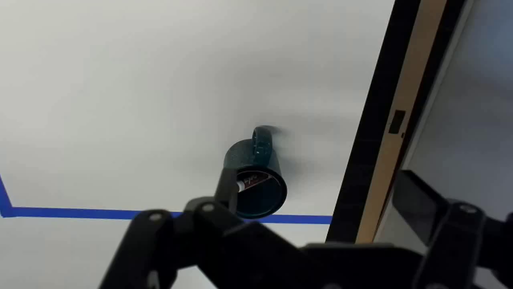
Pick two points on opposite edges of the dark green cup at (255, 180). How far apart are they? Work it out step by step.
True size ≈ 12.8 cm
Edges: (245, 139), (265, 216)
Size in pixels = √((265 − 245)² + (216 − 139)²) = 80 px
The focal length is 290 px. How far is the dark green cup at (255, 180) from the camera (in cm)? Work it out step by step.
Depth = focal length × true size / size in pixels = 290 × 12.8 / 80 = 46.4 cm
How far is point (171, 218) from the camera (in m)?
0.109
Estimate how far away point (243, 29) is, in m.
0.413
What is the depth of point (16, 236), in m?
0.589
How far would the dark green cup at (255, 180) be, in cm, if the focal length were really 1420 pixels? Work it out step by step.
Depth = focal length × true size / size in pixels = 1420 × 12.8 / 80 = 227.2 cm
